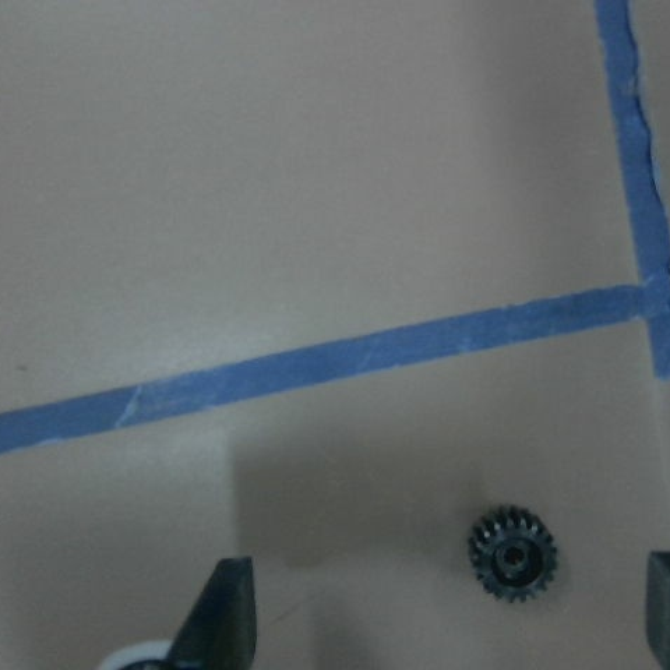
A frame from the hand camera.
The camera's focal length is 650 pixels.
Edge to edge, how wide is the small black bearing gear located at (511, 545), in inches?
~0.8 inches
